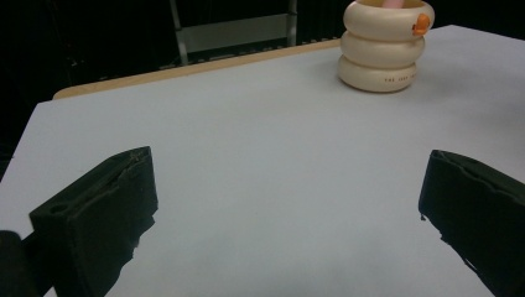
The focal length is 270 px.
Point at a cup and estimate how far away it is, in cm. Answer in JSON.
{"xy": [385, 52], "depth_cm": 31.4}
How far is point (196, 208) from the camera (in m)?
0.21
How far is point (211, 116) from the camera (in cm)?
31.3
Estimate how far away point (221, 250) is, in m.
0.18
